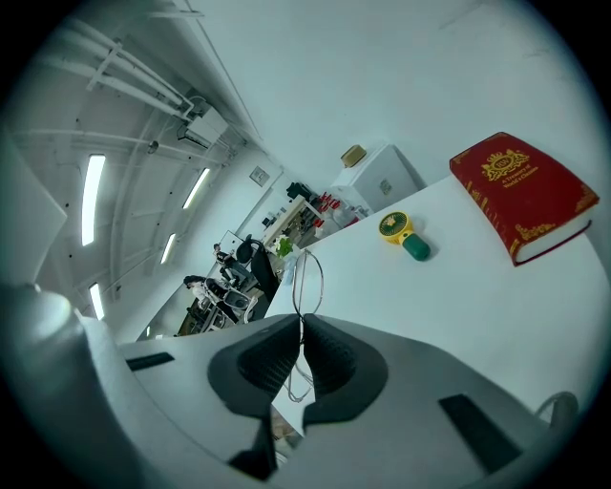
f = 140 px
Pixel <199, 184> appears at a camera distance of 323.7 centimetres.
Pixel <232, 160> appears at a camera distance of 429.8 centimetres.
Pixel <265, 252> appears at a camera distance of 140.0 centimetres.
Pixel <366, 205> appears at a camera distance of 63.0 centimetres.
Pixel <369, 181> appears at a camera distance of 56.9 centimetres.
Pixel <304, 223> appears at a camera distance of 397.1 centimetres.
